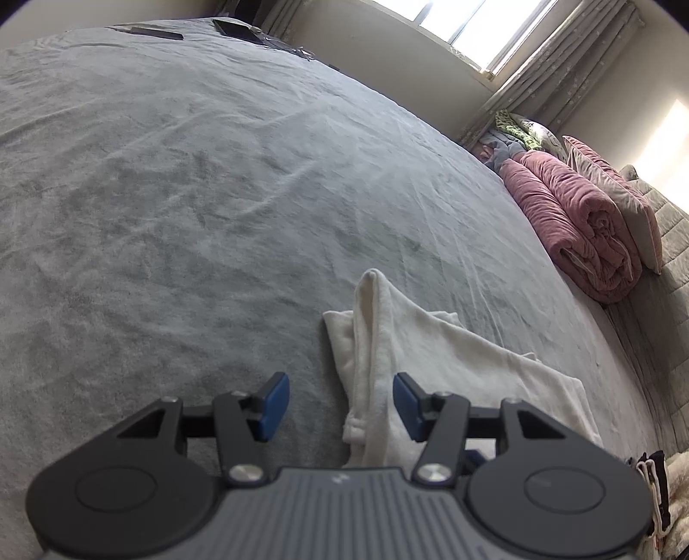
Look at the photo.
What distance separates point (479,362) from the white garment located at (431,366), in centimetres? Format: JSON Answer: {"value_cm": 6.8}
How far is it from the rolled pink quilt located at (581,233) over to the grey bed located at (215,193), in centimetres? Format: JSON Answer: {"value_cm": 108.9}
What distance is the white garment located at (431,366) from the camera at, in centimetres? Format: JSON Answer: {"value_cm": 22.7}
